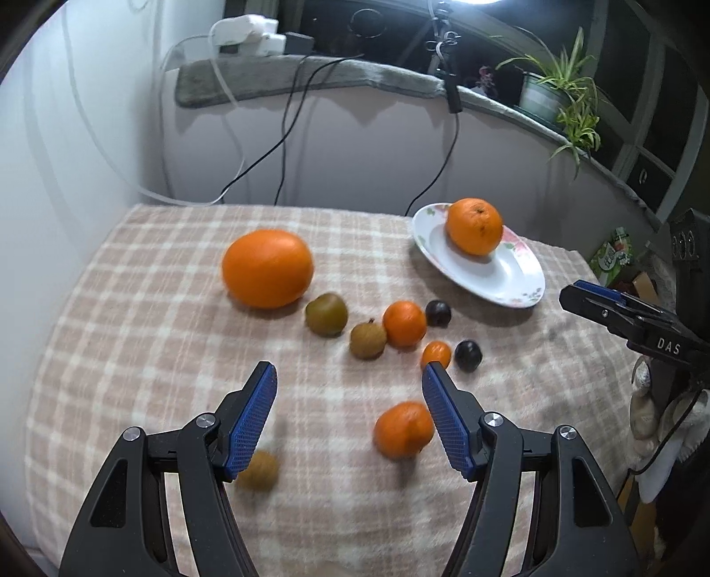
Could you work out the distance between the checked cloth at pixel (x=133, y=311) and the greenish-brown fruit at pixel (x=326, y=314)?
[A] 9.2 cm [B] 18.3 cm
[B] 18.3 cm
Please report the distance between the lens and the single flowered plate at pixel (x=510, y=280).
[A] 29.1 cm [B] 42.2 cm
[A] 29.1 cm
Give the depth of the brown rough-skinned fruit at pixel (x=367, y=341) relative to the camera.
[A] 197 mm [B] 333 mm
[A] 197 mm
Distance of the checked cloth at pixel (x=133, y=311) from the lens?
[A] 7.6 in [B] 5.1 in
[A] 7.6 in
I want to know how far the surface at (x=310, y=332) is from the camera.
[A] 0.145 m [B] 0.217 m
[B] 0.217 m
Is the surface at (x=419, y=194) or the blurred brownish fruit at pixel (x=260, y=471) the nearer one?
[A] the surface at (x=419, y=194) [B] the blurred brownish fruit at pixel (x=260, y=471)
[B] the blurred brownish fruit at pixel (x=260, y=471)
